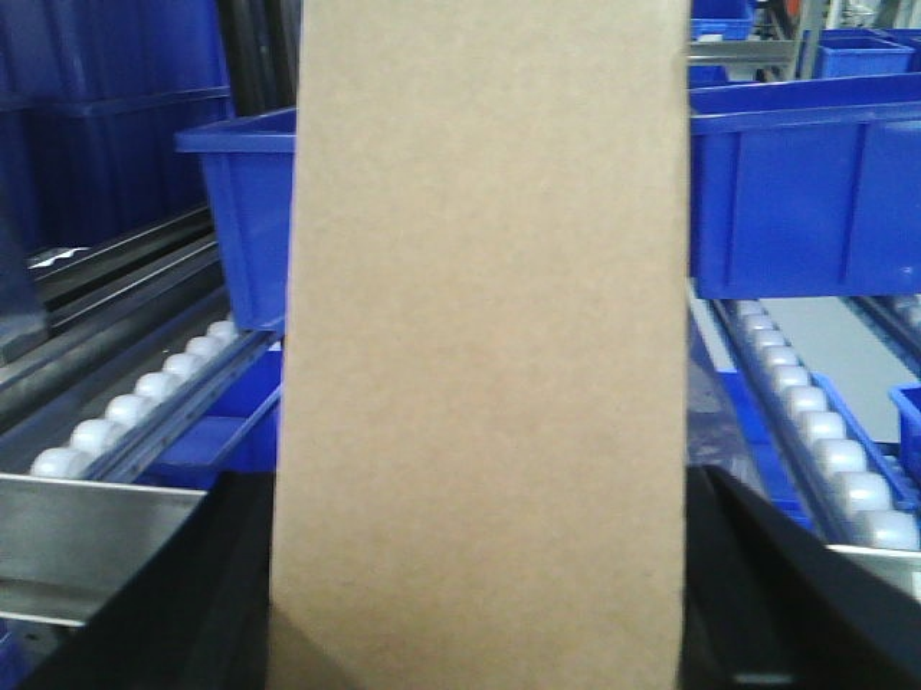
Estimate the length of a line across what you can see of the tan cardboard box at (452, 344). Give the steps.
Actual span ≈ 4.8 cm
Opposite edges: (287, 342), (685, 347)
Span in pixels = √((685 − 287)² + (347 − 342)²) = 398 px
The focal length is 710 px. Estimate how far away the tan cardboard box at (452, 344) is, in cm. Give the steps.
Distance from the camera = focal length × actual span / span in pixels = 710 × 4.8 / 398 = 8.6 cm
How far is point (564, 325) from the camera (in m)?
0.085
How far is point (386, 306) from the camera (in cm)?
8.6
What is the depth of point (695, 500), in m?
0.100
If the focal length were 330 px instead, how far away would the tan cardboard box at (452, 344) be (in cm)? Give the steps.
Distance from the camera = focal length × actual span / span in pixels = 330 × 4.8 / 398 = 4.0 cm
